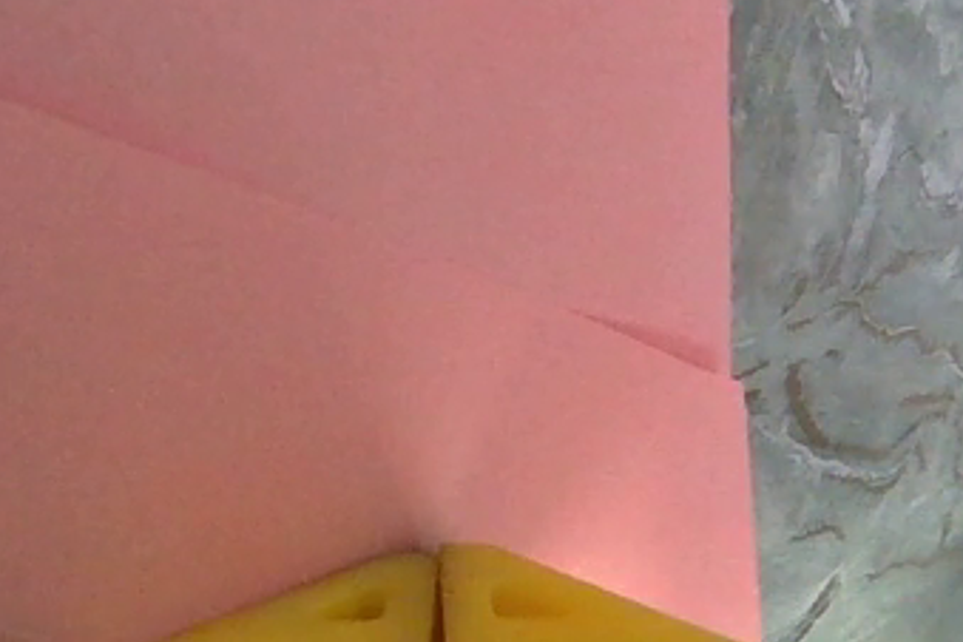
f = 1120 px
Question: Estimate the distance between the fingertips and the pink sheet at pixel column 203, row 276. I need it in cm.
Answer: Looks like 4.0 cm.

